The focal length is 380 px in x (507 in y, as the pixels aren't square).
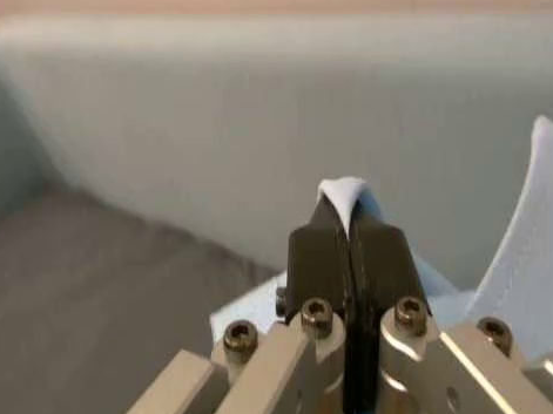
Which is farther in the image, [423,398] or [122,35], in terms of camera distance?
[122,35]

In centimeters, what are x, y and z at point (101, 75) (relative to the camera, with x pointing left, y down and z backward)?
(40.7, -23.0, -92.2)

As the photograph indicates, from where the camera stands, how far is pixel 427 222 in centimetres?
58.2

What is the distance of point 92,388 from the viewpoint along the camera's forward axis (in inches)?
27.18

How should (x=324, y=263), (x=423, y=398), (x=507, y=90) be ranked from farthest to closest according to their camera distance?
(x=507, y=90) → (x=324, y=263) → (x=423, y=398)

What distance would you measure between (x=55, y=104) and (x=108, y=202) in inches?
9.41

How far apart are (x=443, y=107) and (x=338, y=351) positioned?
48.7cm

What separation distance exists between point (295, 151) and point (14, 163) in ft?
2.943

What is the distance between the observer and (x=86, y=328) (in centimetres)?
80.0

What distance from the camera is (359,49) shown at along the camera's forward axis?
58.0 centimetres

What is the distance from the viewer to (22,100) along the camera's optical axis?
1.107 metres

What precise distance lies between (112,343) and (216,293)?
8.32 inches

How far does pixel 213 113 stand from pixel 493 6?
497 mm

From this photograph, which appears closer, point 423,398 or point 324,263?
point 423,398

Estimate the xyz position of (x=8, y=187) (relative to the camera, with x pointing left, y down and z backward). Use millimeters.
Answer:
(762, -42, -1132)

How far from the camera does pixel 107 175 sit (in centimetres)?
109.2

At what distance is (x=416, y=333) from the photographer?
8.8 cm

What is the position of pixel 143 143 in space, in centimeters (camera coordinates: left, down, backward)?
(31.4, -11.2, -93.2)

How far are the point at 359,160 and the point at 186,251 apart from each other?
0.498 m

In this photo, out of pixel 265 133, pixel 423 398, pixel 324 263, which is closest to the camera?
pixel 423 398

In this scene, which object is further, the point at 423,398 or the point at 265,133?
the point at 265,133

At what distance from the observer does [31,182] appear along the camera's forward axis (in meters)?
1.185

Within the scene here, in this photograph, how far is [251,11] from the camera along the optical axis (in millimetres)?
748
